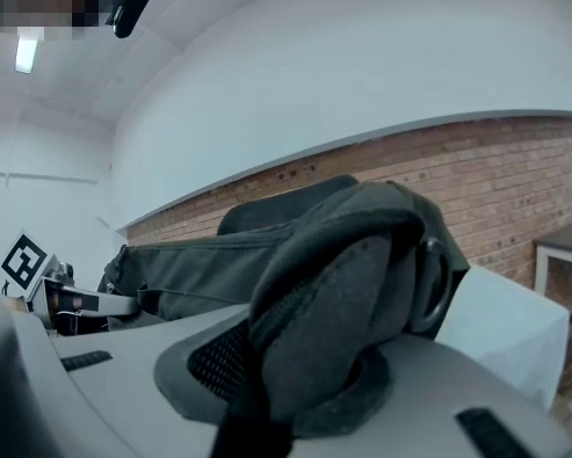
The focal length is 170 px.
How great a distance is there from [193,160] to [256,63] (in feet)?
2.464

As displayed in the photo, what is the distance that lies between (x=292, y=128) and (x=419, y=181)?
654 millimetres

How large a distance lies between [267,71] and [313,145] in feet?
1.897

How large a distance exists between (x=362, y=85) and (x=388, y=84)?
0.119 meters

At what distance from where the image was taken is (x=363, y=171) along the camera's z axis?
79.6cm

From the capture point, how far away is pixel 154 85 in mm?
1246

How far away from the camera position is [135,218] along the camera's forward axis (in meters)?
1.404

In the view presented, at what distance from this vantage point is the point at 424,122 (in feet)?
1.915

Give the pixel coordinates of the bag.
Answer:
(344,289)

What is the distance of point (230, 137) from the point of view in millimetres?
915

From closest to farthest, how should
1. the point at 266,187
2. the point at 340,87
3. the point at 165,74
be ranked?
the point at 340,87 < the point at 266,187 < the point at 165,74

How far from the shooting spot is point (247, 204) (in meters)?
0.416

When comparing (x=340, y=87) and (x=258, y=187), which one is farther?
(x=258, y=187)

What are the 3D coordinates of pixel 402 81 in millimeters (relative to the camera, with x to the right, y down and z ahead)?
(539, -663, 575)

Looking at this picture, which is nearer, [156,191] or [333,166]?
[333,166]

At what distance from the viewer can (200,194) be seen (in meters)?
1.188

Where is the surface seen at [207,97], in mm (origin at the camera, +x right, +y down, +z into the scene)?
(-537, -907, 971)

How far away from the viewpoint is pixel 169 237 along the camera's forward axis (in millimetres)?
1372
